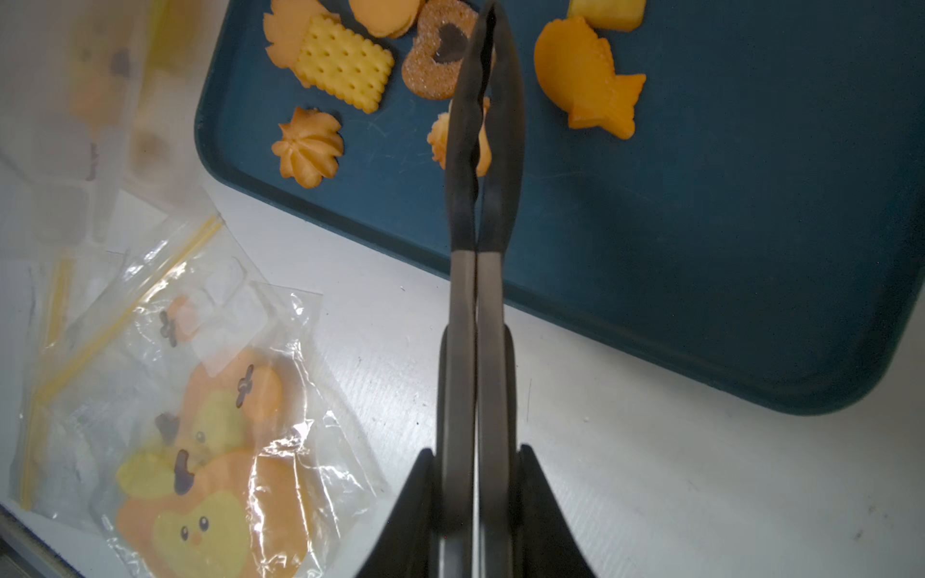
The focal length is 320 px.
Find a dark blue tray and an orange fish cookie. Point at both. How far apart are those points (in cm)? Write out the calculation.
Dark blue tray: pixel (720, 243), depth ≈ 16.0 cm
Orange fish cookie: pixel (573, 59), depth ≈ 15.8 cm
Offset across the image ≈ 11.1 cm
Depth offset = 16.0 - 15.8 = 0.2 cm
Total distance = sqrt(offset across the image^2 + depth offset^2) = sqrt(11.1^2 + 0.2^2) = 11.1 cm
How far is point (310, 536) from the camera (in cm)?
19.3
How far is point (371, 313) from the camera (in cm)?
19.2
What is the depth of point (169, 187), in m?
0.217
